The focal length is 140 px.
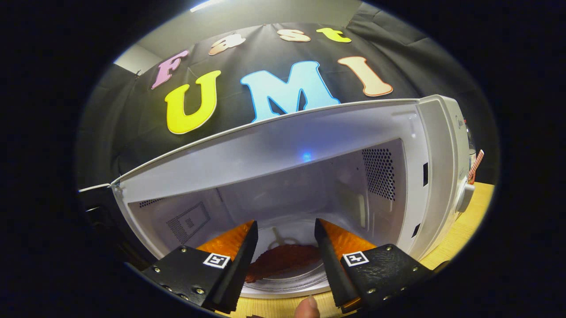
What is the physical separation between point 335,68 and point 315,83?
15.4cm

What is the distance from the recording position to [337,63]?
462 millimetres

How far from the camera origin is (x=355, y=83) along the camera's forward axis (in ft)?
1.49

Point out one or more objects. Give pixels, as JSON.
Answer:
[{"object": "food", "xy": [283, 259]}, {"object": "white microwave", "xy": [442, 145]}, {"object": "wooden table", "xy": [472, 221]}, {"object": "round knob", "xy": [464, 197]}, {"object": "glass turntable", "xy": [305, 276]}]

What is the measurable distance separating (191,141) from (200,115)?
0.12 meters

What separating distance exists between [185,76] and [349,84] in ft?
2.56

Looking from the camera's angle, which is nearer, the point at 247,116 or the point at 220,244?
the point at 220,244

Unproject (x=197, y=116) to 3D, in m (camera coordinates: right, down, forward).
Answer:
(-0.350, -0.215, 0.458)

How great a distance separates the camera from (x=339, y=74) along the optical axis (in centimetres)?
46.1

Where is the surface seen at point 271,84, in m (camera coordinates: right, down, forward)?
(-0.061, -0.354, 0.473)

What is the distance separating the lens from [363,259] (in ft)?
0.20

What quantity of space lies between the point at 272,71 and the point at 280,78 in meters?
0.06

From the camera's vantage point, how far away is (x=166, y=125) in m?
0.44

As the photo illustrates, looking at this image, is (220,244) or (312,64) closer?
(220,244)

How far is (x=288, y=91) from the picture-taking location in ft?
1.55

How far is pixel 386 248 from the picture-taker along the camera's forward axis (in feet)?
0.21

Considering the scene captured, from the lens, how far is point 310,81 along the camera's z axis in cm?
46.8
